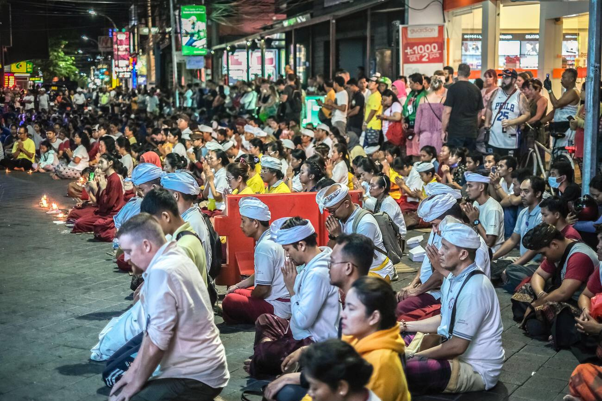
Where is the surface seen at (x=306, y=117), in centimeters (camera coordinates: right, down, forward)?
(15, -224, 1998)

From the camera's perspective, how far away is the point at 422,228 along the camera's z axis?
12352mm

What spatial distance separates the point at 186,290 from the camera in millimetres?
4637

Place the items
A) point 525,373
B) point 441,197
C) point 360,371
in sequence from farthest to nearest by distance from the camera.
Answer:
point 441,197 > point 525,373 > point 360,371

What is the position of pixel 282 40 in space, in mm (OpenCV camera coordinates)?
(-780, -6784, 31578)

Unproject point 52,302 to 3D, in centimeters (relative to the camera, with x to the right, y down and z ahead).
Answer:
(-281, 115, 844)

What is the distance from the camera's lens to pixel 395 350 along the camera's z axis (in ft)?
13.1

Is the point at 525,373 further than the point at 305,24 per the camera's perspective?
No

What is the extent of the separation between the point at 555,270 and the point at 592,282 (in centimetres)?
65

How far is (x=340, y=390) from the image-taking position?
3461mm

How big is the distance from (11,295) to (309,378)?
6.26 m

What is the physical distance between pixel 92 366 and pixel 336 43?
2007 centimetres

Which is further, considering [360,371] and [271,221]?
[271,221]

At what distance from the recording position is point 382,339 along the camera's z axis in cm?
397

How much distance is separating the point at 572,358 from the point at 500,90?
7.29 m

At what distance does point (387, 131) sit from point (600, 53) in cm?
730

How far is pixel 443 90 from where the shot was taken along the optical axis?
575 inches

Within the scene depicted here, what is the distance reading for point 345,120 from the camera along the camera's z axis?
17469 millimetres

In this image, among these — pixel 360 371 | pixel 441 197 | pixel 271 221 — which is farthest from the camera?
pixel 271 221

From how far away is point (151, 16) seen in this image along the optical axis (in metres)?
45.2

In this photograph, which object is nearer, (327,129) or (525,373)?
(525,373)

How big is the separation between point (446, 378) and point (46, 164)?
743 inches

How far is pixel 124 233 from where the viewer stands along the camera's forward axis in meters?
4.74
